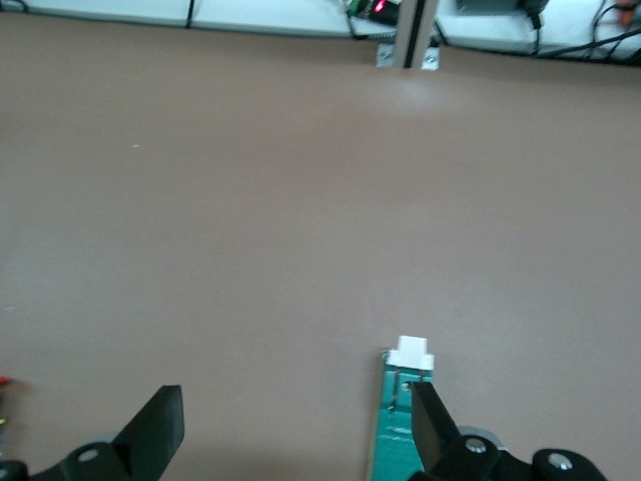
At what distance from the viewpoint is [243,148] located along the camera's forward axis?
46.6 centimetres

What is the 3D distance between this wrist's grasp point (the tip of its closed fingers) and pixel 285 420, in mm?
232

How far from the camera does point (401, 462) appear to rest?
0.326 metres

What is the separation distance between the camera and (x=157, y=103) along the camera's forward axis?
1.614ft

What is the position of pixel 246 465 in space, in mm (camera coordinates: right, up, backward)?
(-71, -205, -357)

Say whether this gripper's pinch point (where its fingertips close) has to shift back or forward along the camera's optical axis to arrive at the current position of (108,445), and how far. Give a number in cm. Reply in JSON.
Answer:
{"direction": "back", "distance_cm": 5.7}

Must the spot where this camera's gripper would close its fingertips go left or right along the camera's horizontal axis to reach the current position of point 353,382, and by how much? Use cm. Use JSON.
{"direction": "right", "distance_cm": 3.9}

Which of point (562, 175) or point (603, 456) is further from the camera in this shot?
point (562, 175)

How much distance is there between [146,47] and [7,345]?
40.1 cm

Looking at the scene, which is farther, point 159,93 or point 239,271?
point 159,93

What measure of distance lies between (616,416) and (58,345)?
553 millimetres

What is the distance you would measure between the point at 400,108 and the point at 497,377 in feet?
1.054

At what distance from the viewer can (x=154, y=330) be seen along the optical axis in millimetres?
401

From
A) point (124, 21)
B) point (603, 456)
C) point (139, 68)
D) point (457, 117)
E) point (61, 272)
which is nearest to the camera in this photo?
point (603, 456)

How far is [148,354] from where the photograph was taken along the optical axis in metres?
0.393

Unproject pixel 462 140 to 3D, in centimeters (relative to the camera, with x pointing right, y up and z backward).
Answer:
(16.4, 12.3, -45.9)

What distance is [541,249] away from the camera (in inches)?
16.33

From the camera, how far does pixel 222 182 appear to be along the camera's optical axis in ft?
1.486

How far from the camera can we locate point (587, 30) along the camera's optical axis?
0.511 meters

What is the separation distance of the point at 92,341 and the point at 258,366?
177mm

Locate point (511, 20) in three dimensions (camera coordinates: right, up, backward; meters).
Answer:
(0.254, 0.303, -0.521)

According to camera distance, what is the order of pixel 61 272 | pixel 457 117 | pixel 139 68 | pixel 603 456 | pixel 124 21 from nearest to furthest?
pixel 603 456
pixel 61 272
pixel 457 117
pixel 139 68
pixel 124 21

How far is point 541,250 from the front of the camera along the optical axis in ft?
1.360

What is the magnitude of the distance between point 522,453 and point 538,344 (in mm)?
102

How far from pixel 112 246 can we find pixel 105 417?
178 mm

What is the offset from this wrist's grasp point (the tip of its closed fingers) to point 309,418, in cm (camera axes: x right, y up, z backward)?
(-0.3, -10.3, -20.5)

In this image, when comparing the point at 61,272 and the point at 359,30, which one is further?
the point at 359,30
